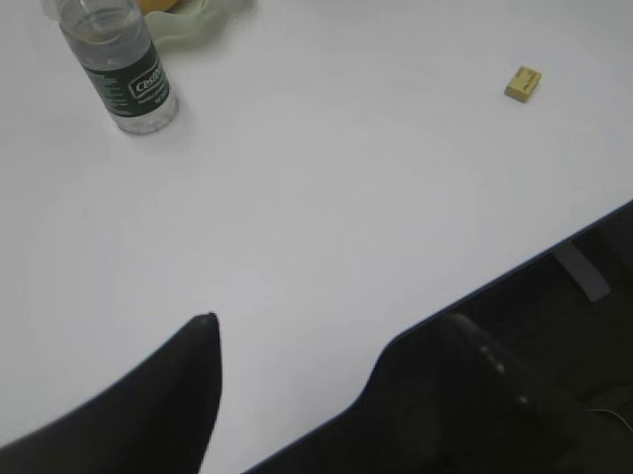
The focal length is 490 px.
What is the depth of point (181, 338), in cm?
10.3
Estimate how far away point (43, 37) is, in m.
0.50
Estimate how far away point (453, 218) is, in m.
0.39
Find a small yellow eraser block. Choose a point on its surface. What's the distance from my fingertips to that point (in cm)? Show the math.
Where the fingertips would meet: at (327, 363), depth ≈ 12.0 cm
Small yellow eraser block: at (526, 79), depth ≈ 44.4 cm
Ahead = object depth - fingertip depth = 44.4 - 12.0 = 32.4 cm
Right of the fingertips ≈ 18.7 cm
Down from the fingertips ≈ -16.3 cm
Distance = √(ahead² + right² + down²) = √(32.4² + 18.7² + (-16.3)²) = 40.8 cm
